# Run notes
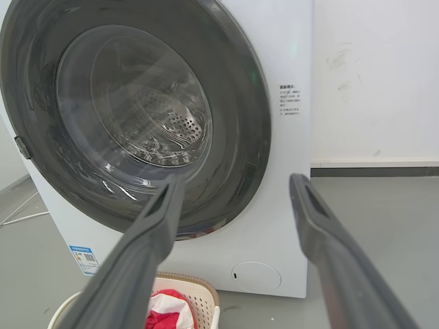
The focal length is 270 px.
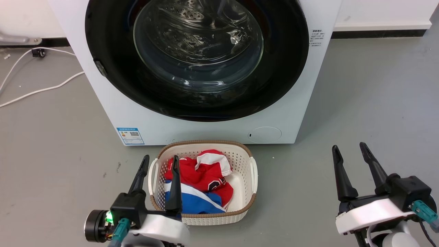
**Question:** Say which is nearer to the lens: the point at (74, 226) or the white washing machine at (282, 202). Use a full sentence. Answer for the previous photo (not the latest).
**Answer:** Comparing the point at (74, 226) and the white washing machine at (282, 202), the smaller distance from the camera belongs to the white washing machine at (282, 202).

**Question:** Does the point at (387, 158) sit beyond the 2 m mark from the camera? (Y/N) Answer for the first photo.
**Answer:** N.

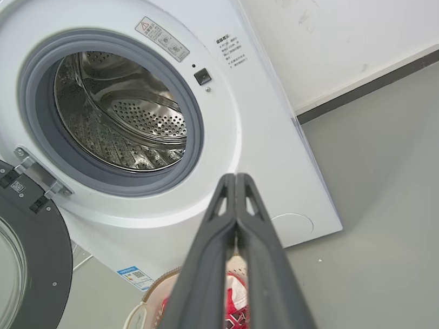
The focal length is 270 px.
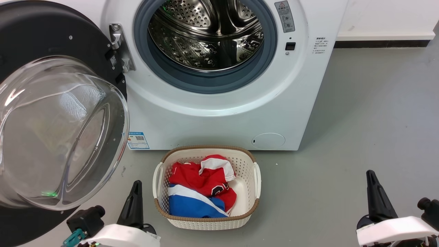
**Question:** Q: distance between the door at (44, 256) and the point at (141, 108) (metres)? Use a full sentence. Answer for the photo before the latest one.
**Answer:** Between the door at (44, 256) and the point at (141, 108), the distance is 0.525 m.

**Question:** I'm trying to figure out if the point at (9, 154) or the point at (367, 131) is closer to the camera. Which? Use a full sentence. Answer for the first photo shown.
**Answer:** Weighing the point at (9, 154) against the point at (367, 131) for camera distance, the nearer is the point at (367, 131).

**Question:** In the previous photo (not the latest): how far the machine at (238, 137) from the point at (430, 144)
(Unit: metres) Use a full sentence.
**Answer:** The direct distance between the machine at (238, 137) and the point at (430, 144) works out to 0.576 m.

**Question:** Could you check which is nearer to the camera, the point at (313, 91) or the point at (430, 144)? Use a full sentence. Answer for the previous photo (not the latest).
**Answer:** Between the point at (313, 91) and the point at (430, 144), the one that comes first in depth is the point at (430, 144).

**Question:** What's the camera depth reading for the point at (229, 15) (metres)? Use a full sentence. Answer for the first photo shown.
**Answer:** The camera is separated from the point at (229, 15) by 0.325 m.

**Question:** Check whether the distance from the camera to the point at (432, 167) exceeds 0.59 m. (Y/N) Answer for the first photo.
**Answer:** Y.

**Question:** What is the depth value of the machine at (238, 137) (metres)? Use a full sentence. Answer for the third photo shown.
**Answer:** The depth of the machine at (238, 137) is 0.489 m.

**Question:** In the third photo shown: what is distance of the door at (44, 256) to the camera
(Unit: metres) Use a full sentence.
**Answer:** The door at (44, 256) sits 0.534 m from the camera.

